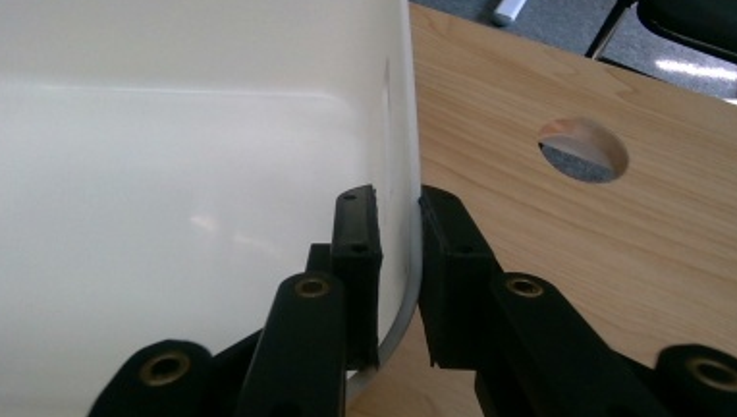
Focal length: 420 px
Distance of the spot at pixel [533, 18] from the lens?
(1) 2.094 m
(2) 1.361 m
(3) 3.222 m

2

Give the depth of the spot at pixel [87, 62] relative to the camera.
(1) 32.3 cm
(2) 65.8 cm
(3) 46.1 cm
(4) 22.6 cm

4

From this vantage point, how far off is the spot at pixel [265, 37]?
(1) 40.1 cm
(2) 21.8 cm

2

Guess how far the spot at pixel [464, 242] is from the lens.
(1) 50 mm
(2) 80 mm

2

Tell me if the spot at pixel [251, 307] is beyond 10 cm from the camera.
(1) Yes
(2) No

1

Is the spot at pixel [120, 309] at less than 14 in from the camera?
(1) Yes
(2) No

1

